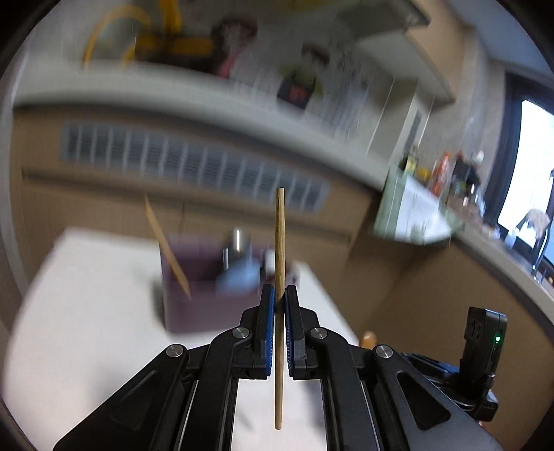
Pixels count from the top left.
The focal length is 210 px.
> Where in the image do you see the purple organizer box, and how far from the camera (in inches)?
[208, 305], 9.2 inches
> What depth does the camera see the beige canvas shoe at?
I can't find the beige canvas shoe in this picture.
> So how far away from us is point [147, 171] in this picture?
about 12.6 inches
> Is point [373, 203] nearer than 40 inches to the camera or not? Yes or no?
yes
